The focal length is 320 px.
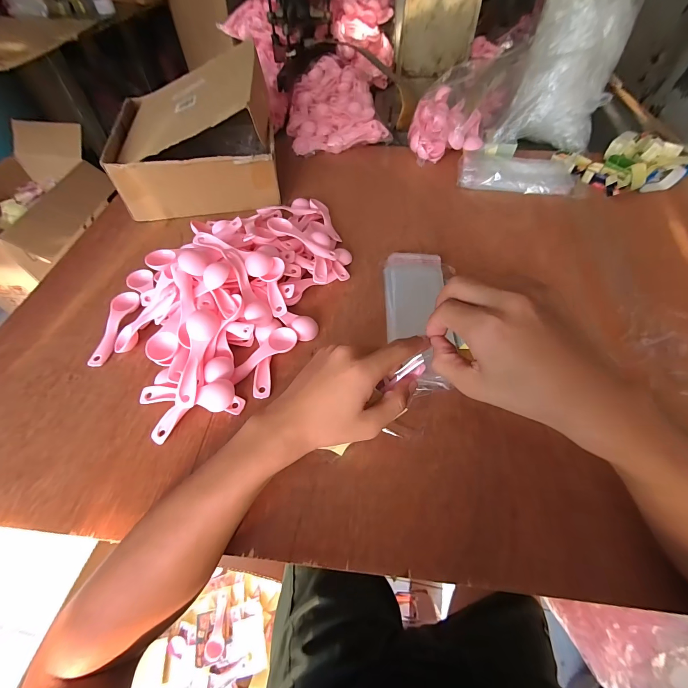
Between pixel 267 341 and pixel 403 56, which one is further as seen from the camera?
pixel 403 56

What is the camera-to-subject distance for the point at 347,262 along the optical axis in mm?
506

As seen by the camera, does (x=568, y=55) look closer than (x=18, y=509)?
No

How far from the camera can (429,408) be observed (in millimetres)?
368

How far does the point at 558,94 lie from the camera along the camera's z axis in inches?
25.55

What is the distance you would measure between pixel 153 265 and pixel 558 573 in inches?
21.98

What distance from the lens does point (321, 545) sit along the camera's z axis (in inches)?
11.72

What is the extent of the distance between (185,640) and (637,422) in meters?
0.969

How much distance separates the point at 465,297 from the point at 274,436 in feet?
0.596

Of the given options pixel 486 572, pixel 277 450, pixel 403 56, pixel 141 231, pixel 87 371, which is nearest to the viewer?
pixel 277 450

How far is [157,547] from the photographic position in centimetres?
23.9

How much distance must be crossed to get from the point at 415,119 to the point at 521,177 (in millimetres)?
274

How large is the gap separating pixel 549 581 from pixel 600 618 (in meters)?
0.337

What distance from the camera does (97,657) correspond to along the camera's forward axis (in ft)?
0.743

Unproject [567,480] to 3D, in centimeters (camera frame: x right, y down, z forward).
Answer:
(22.3, 13.6, 32.0)

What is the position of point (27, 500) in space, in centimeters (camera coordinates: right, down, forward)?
(-31.8, 15.7, 32.3)

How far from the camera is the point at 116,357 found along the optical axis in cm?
42.0

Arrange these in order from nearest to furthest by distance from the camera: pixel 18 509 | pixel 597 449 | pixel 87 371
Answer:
pixel 597 449
pixel 18 509
pixel 87 371

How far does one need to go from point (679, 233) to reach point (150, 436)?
0.870 metres

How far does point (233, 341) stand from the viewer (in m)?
0.416

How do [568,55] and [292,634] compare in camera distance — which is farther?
[568,55]

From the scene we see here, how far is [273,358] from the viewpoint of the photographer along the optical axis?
0.410 m

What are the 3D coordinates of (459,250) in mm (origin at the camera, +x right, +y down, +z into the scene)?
(199, -160, 552)
